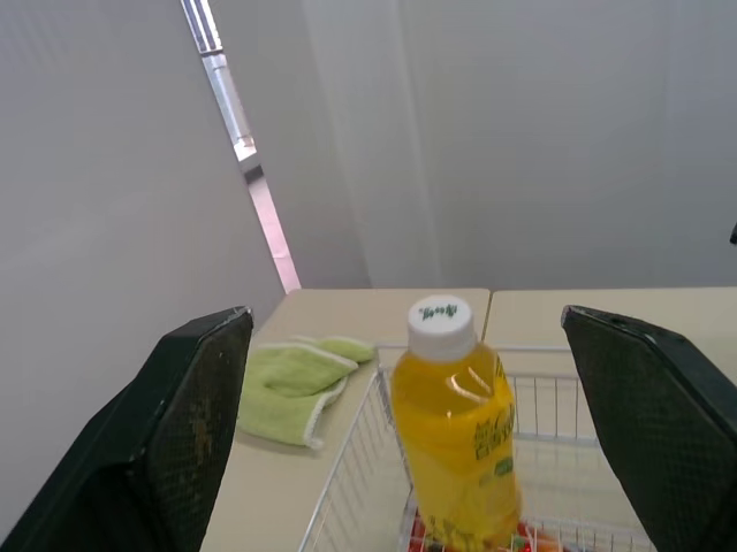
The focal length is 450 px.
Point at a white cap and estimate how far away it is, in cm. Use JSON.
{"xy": [441, 319], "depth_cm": 20.3}
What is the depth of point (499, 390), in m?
0.207
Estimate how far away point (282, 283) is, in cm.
100.7
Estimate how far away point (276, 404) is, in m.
0.522
